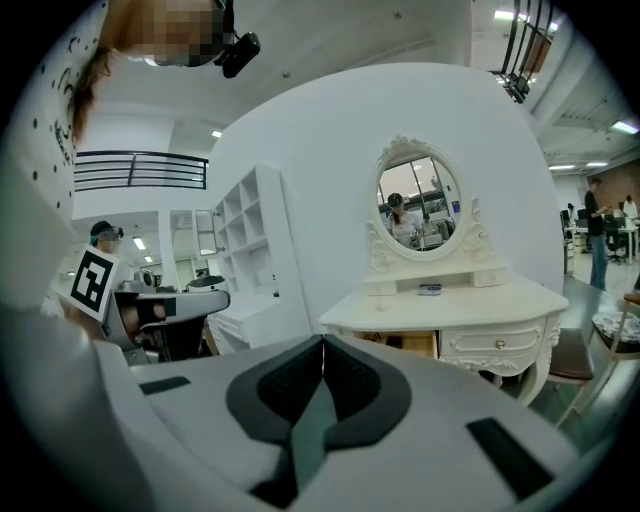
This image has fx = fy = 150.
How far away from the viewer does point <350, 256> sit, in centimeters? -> 101.5
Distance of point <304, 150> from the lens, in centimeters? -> 109.1
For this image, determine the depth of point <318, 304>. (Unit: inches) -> 49.2
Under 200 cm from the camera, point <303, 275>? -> Yep
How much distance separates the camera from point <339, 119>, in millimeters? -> 875
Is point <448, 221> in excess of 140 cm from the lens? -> Nope
